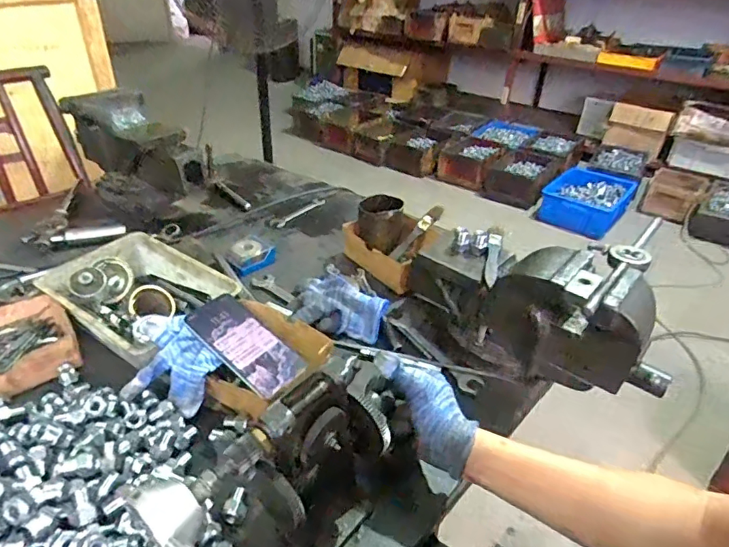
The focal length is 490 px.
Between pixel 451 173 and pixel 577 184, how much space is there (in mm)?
653

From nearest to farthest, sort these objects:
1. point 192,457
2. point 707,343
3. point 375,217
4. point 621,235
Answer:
point 192,457
point 375,217
point 707,343
point 621,235

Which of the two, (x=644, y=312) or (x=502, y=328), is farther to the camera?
(x=502, y=328)

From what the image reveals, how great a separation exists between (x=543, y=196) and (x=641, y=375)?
2033 millimetres

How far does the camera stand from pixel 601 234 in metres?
2.449

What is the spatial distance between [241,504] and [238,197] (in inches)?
28.02

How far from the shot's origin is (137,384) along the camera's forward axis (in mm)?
558

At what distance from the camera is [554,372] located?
0.633m

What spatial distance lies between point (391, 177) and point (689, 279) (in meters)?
1.568

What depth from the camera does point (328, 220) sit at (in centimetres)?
97.8

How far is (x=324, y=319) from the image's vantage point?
695 millimetres

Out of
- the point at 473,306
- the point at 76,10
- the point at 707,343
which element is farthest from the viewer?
the point at 76,10

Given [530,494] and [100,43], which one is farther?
[100,43]

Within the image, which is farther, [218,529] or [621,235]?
[621,235]

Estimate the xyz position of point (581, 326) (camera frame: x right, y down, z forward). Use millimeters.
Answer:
(255, 63, 588)

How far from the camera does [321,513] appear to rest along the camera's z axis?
46.6 cm

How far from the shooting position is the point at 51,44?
1873mm

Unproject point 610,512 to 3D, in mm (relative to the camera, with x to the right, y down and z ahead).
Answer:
(203, 197, 412)

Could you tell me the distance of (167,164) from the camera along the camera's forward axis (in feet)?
3.208

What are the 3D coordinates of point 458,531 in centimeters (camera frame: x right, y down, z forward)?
(20.7, 56.9, 108.4)

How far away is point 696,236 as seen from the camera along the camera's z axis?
7.676 ft

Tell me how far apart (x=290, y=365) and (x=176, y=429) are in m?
0.146

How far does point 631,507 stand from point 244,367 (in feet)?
1.324
